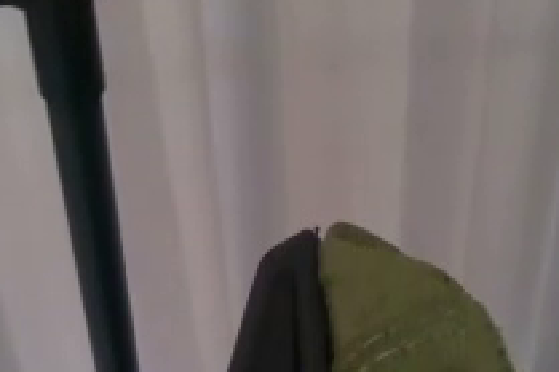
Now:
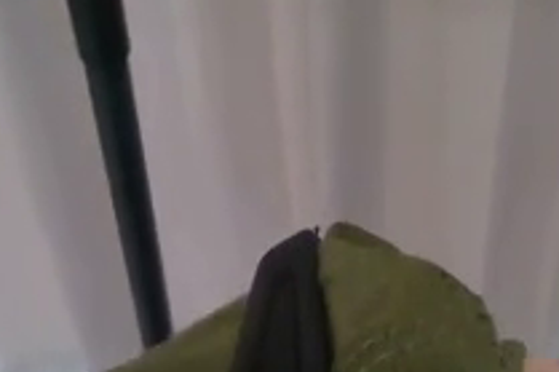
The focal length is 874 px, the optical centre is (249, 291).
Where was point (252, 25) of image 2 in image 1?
[139, 94]
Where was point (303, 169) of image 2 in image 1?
[202, 243]
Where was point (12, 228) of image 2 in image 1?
out of view
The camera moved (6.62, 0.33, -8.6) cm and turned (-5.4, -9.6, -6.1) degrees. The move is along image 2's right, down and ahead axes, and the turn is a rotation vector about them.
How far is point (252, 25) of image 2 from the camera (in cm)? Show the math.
Same point in image 1: (139, 94)
Lens distortion: small
Without the rotation = (139, 94) rotated by (5.4, 9.6, 6.1) degrees = (311, 3)
Shift in x = 311 - 252 = 59 px
Pixels from centre = 311 - 249 = 62 px
Depth = (focal length * move right - pixels from centre * move ahead) / shift = (874 * 6.62 - 62 * (-8.6)) / 59 = (5785.88 - (-533.2)) / 59 = 6319.08 / 59 = 107.1 cm
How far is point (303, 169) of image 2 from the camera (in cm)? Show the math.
Same point in image 1: (202, 243)
Lens distortion: small
Without the rotation = (202, 243) rotated by (5.4, 9.6, 6.1) degrees = (359, 162)
Shift in x = 359 - 303 = 56 px
Pixels from centre = 359 - 249 = 110 px
Depth = (focal length * move right - pixels from centre * move ahead) / shift = (874 * 6.62 - 110 * (-8.6)) / 56 = (5785.88 - (-946)) / 56 = 6731.88 / 56 = 120.2 cm
